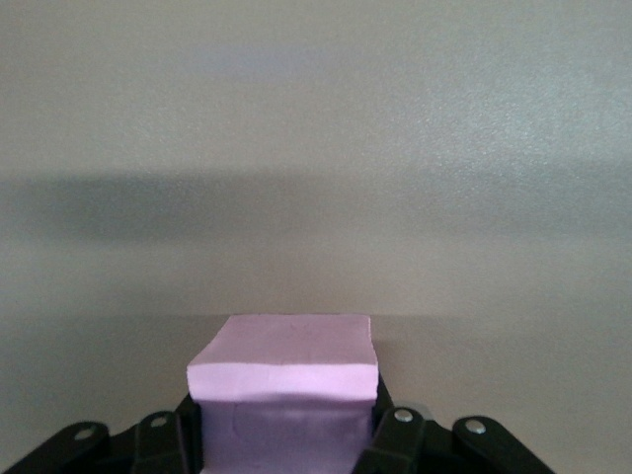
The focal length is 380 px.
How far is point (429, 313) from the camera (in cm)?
17.1
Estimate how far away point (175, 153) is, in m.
0.17
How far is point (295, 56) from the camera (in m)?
0.15
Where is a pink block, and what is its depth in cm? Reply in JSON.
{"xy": [283, 384], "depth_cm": 11.7}
